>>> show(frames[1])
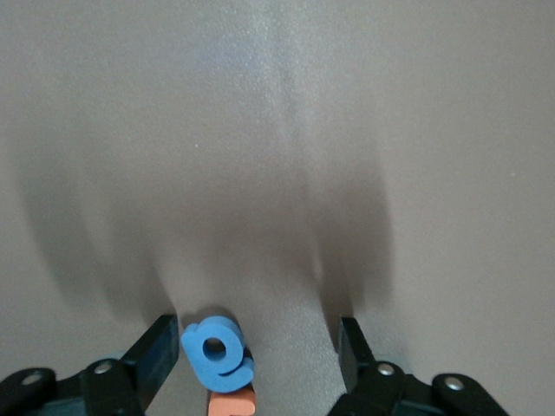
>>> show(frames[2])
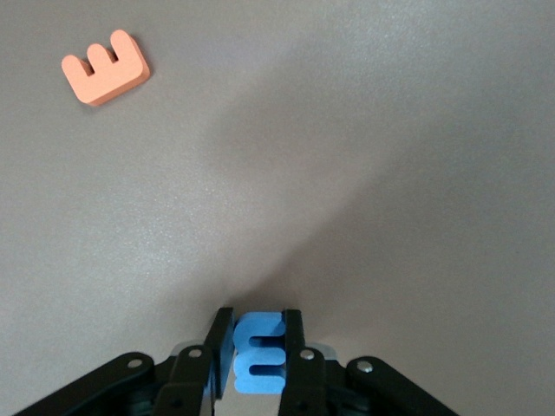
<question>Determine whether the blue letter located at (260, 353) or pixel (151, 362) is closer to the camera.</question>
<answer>Pixel (151, 362) sits closer.</answer>
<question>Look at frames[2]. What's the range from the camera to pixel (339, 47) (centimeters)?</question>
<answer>14.6 cm from the camera.</answer>
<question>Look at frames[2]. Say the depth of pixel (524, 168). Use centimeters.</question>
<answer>The depth is 15.2 cm.</answer>
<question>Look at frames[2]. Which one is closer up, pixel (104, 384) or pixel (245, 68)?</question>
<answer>Going with pixel (104, 384).</answer>
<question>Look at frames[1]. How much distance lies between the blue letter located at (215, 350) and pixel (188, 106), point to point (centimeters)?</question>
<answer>I'd say 10.6 cm.</answer>
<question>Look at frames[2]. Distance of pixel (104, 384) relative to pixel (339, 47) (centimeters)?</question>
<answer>Around 15.2 cm.</answer>
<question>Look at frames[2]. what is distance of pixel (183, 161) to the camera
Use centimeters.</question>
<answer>Maybe 15.0 cm.</answer>
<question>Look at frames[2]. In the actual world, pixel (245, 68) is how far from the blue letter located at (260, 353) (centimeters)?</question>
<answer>12.6 cm</answer>
